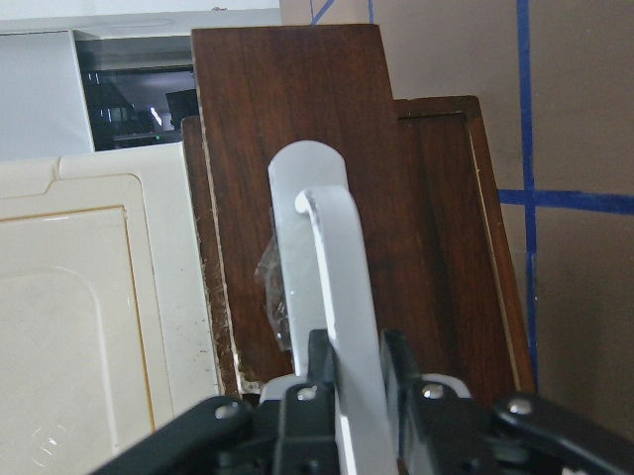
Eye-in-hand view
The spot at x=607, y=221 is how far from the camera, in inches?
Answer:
9.5 in
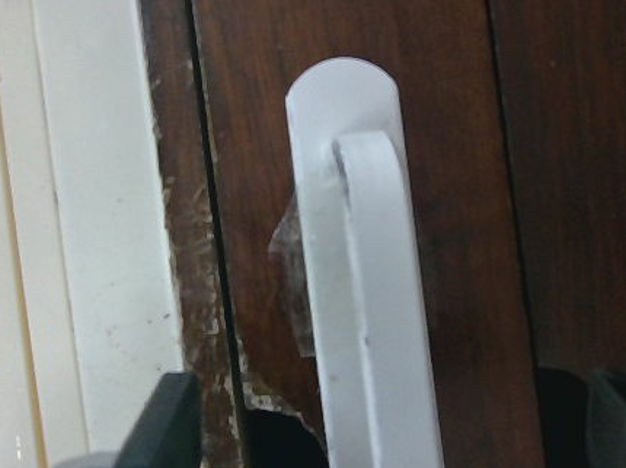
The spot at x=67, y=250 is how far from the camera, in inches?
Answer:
7.2 in
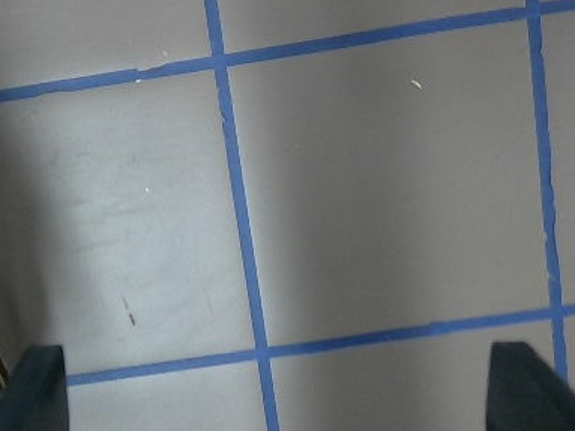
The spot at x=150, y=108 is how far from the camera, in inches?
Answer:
20.9 in
